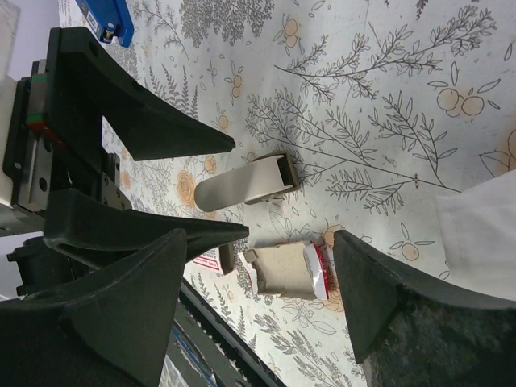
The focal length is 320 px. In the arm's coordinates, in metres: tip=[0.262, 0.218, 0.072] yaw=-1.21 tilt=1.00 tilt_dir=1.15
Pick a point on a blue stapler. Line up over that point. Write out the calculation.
Blue stapler: at (108, 16)
Spot straight below the gripper: (341, 209)
Gap right in the image ~ -0.293 m
Gap up in the image ~ 0.167 m
Image right, in the arm's axes = (cos(yaw), sin(yaw)) = (cos(-1.21), sin(-1.21)) = (0.353, -0.936)
Image up, in the arm's axes = (-sin(yaw), cos(yaw)) = (0.936, 0.353)
Move = gap right * image right + gap up * image up = -0.293 * (0.353, -0.936) + 0.167 * (0.936, 0.353) = (0.053, 0.333) m
Target = tip + move = (0.262, 0.218) + (0.053, 0.333) = (0.315, 0.551) m
Distance to move = sqrt(0.053**2 + 0.333**2) = 0.337 m
Already lined up (within 0.02 m)? 0.337 >= 0.02, so no
